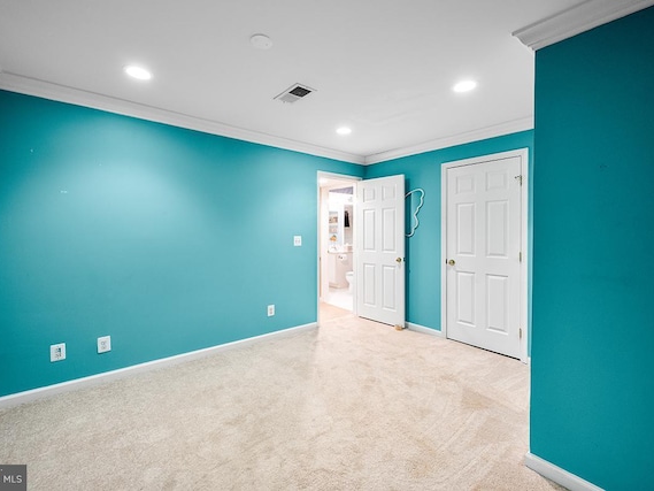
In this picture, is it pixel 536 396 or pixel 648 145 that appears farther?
pixel 536 396

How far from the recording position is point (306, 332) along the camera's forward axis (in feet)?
13.5

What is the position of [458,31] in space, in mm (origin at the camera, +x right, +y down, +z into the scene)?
(747, -1228, 1830)

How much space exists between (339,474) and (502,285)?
2.67 metres

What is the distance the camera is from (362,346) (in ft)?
11.9

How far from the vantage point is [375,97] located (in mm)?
2681

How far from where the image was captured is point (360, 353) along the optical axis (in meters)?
3.40

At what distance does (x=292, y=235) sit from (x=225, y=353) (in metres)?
1.61

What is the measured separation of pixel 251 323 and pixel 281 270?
2.40 feet

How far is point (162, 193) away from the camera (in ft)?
9.71

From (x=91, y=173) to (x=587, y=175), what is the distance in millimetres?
3438

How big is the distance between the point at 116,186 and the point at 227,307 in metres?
1.60

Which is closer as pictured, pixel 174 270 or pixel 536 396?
pixel 536 396

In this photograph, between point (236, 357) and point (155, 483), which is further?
point (236, 357)

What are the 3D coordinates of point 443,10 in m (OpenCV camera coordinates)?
(0.60, -1.22, 1.65)

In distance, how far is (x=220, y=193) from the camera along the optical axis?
3.37m

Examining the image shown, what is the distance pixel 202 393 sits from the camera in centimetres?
251

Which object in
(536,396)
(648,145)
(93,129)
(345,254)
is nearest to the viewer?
(648,145)

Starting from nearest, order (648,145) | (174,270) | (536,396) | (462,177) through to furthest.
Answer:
(648,145), (536,396), (174,270), (462,177)

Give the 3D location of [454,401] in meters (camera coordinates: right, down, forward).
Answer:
(0.98, 1.20, 2.45)

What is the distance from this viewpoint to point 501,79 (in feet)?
7.94

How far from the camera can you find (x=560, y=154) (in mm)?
1703

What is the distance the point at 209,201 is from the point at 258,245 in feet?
2.48
